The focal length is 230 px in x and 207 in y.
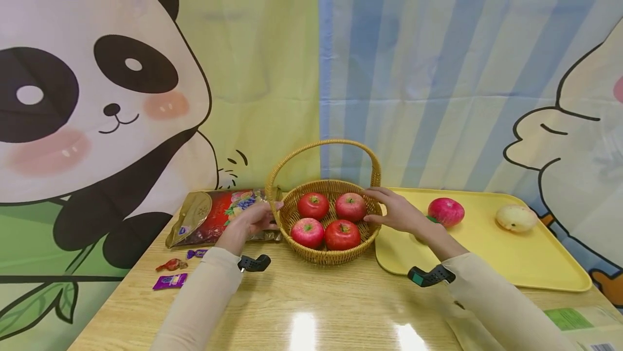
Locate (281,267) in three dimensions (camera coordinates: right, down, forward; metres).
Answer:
(-0.073, 0.227, 0.512)

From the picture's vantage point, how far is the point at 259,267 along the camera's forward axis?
43.4 centimetres

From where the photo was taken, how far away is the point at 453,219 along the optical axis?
544 millimetres

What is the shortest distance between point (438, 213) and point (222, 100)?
60.8 cm

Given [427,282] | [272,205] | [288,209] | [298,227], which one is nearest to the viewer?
[427,282]

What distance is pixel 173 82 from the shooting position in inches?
20.46

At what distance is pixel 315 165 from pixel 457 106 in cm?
38.6

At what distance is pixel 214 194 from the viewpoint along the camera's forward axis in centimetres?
67.2

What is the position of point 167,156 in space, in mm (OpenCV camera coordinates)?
(-384, -57, 597)

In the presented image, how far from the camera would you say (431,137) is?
59.8 centimetres

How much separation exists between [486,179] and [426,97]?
0.350m

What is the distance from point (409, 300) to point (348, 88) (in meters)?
0.504

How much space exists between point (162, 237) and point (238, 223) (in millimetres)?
269

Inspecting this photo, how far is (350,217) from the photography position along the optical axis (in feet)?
1.851

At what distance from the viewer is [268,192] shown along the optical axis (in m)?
0.448

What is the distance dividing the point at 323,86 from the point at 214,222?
45.2cm

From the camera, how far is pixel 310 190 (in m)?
0.650

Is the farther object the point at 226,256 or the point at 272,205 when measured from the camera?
the point at 272,205

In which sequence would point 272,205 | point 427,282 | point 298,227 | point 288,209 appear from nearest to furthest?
point 427,282, point 272,205, point 298,227, point 288,209

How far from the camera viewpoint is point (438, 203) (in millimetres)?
584

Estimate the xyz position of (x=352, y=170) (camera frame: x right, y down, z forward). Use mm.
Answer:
(110, -17, 654)

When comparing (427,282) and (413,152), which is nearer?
(427,282)

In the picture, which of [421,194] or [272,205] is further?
[421,194]
